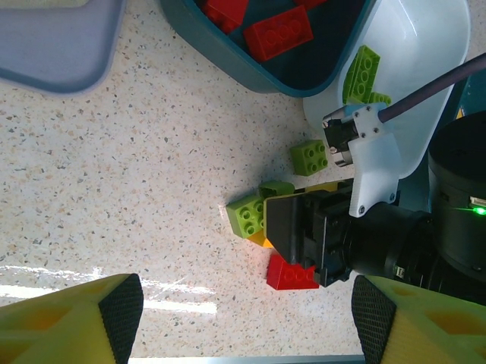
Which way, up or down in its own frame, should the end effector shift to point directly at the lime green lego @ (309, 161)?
Down

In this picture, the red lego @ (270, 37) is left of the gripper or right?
Right

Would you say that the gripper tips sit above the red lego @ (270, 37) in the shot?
No

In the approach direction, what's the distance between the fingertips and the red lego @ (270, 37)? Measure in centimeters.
23.0 centimeters

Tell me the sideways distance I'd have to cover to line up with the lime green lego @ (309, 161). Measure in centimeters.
6.5 centimeters to the right

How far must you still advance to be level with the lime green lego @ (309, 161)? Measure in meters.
0.223 meters

